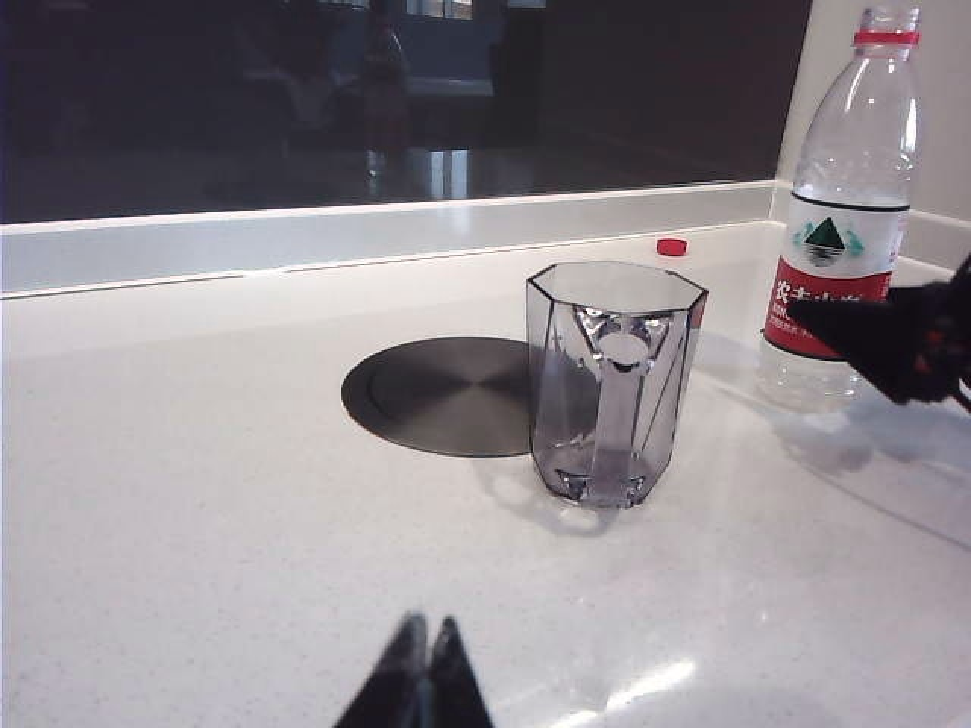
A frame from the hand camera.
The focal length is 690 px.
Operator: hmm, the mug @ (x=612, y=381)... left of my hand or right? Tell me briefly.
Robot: right
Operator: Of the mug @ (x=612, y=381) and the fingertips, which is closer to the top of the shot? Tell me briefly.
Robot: The mug @ (x=612, y=381) is nearer the top of the shot than the fingertips.
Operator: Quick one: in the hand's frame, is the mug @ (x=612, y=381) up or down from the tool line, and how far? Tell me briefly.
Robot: Go 2.8 inches down.
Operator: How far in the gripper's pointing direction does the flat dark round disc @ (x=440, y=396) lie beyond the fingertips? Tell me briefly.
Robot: 12.0 inches in the pointing direction.
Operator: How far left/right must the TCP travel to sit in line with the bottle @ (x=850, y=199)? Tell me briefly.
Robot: Something like 7.6 inches right.
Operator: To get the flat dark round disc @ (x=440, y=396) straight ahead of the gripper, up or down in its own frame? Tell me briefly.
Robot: The gripper should go down.
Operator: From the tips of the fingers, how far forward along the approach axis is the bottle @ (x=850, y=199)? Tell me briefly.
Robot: It's 11.8 inches.
